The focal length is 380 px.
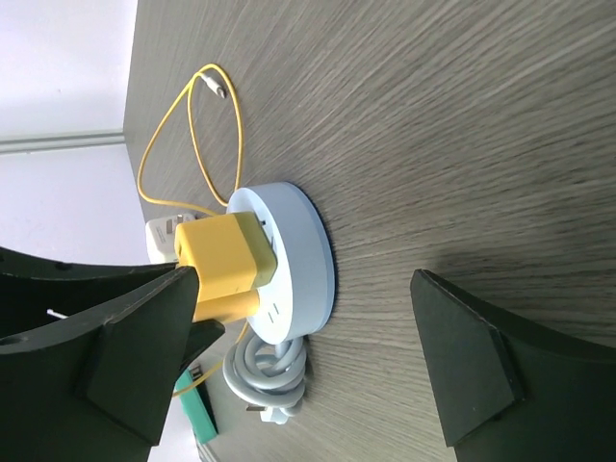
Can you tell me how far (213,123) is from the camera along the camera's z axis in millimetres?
338

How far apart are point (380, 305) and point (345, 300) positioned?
31mm

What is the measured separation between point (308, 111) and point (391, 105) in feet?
0.207

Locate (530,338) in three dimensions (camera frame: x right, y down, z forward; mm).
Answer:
(47, 23, 78)

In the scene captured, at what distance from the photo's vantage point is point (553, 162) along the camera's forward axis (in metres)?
0.107

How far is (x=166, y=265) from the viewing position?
0.815ft

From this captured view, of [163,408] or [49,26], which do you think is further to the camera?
[49,26]

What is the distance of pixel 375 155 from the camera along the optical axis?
16.9cm

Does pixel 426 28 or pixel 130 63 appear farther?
pixel 130 63

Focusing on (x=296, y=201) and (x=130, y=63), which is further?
(x=130, y=63)

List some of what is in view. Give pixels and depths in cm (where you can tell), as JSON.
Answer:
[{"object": "socket", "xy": [310, 251], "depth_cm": 20.6}, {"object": "coiled grey cord", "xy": [269, 373]}]

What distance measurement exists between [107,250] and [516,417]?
36.56 inches

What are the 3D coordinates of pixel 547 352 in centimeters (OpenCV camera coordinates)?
(4.2, 2.2, 6.6)

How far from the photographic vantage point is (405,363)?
0.593ft

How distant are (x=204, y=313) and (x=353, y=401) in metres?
0.105

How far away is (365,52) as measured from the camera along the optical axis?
16.1 cm

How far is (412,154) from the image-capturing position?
0.151 metres

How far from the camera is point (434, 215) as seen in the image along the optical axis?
0.484ft
